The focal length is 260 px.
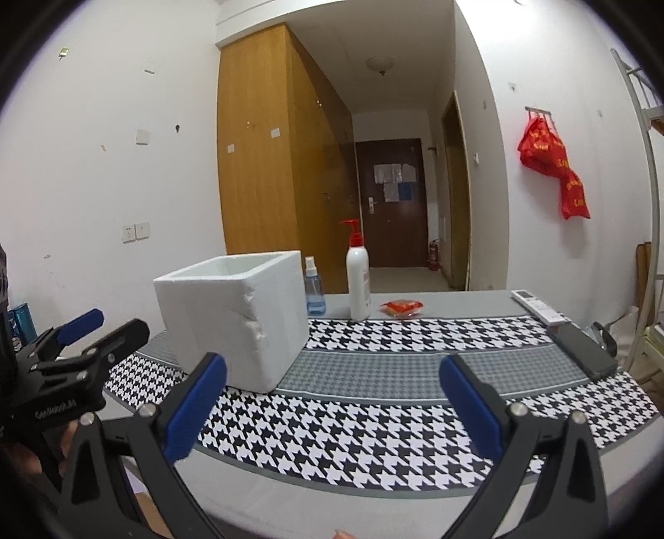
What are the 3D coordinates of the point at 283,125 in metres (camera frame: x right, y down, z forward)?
(-0.318, -1.013, 1.391)

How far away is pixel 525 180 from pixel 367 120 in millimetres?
3213

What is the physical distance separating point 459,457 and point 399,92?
370.6cm

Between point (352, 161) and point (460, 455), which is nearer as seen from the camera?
point (460, 455)

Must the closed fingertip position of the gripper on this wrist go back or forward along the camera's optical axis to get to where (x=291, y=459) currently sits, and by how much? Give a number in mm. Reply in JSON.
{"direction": "forward", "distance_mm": 76}

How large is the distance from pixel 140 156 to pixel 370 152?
3.409 meters

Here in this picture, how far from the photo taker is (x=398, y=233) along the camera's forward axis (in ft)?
12.653

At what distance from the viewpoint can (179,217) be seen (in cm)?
129.5

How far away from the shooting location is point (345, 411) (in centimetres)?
27.1

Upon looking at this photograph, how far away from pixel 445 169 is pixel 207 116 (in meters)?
2.578

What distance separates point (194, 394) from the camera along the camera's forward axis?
0.076 metres

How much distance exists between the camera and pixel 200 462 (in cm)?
19.0

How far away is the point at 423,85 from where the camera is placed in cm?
230.8

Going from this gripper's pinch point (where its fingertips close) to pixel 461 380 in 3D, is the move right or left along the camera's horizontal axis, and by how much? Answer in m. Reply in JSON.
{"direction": "right", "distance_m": 0.049}

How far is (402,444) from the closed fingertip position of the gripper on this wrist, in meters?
0.166

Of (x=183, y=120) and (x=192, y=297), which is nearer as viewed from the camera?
(x=192, y=297)

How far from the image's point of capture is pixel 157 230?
1135mm

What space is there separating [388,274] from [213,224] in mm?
2650

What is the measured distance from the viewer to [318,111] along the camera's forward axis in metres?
1.934

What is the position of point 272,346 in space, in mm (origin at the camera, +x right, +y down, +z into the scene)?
(-78, 84, 318)

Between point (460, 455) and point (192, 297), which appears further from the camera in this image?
point (192, 297)

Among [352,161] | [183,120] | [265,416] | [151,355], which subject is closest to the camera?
[265,416]

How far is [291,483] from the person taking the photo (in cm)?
17.6

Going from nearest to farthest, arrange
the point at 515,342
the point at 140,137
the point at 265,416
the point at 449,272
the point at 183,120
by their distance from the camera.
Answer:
the point at 265,416 → the point at 515,342 → the point at 140,137 → the point at 183,120 → the point at 449,272

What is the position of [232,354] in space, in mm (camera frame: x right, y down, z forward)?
(-128, 93, 299)

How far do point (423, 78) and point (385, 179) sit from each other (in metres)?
1.760

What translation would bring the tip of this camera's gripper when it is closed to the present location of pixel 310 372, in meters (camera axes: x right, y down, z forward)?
(-0.033, 0.096, 0.226)
